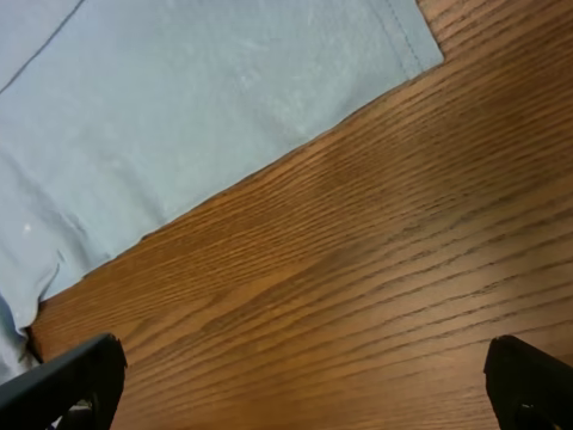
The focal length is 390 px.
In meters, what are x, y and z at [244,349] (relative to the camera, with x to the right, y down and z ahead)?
(-0.028, 0.090, 0.260)

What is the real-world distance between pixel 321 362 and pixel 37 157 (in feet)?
0.738

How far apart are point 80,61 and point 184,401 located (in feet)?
0.825

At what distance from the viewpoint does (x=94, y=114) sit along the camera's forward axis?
0.740 ft

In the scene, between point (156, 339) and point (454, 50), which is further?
point (156, 339)

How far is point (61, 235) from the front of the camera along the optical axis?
27.6 cm

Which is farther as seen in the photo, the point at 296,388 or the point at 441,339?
the point at 296,388

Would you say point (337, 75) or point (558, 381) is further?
point (337, 75)

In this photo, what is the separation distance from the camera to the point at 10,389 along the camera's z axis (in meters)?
0.066

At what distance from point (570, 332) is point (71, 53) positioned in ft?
0.963

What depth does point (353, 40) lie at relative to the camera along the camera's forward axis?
6.32 inches

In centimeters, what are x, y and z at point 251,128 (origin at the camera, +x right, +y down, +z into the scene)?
(-1.7, -4.3, 19.4)

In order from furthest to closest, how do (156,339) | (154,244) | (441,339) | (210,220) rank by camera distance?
1. (156,339)
2. (154,244)
3. (210,220)
4. (441,339)

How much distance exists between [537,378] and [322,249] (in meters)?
0.138

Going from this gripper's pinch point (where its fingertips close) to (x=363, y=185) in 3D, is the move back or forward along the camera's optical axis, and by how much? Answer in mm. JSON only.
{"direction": "forward", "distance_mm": 90}

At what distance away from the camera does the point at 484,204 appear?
0.552 feet

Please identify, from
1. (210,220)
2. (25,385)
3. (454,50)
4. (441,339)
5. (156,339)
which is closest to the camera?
(25,385)

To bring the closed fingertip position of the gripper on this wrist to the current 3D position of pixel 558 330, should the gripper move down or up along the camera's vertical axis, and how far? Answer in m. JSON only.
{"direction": "down", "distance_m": 0.021}

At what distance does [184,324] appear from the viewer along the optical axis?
271 mm

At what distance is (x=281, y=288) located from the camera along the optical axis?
0.749 ft

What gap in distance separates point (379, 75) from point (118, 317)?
0.251 metres

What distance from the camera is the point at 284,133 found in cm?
18.8

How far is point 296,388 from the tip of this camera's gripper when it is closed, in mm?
182

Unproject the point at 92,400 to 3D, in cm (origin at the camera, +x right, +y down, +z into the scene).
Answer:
(-4.1, 4.0, 8.4)

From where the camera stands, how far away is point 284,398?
10.47 inches

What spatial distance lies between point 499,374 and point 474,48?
12.1cm

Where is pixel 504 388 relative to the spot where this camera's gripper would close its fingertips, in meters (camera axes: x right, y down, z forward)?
(0.045, 0.005, -0.010)
